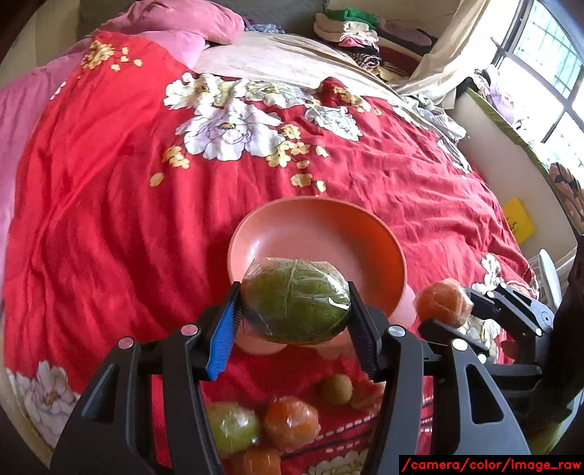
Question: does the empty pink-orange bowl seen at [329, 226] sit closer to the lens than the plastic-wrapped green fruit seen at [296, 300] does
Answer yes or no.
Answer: no

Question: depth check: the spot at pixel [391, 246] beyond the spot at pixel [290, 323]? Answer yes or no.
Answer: yes

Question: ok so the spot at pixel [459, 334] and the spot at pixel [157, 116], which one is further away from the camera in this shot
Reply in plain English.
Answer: The spot at pixel [157, 116], it's more distant.

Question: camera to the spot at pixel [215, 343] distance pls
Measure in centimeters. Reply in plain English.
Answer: Maybe 7.4 centimetres.

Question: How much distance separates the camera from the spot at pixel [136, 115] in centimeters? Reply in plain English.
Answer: 23.8 centimetres from the camera.

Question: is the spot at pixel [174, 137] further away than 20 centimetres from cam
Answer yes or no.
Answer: yes

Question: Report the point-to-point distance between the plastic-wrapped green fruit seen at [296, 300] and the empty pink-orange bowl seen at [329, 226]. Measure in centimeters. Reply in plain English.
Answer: Somewhere around 13.6 centimetres.

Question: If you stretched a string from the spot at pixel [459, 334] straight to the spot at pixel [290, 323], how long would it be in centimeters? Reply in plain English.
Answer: Close to 10.6 centimetres.

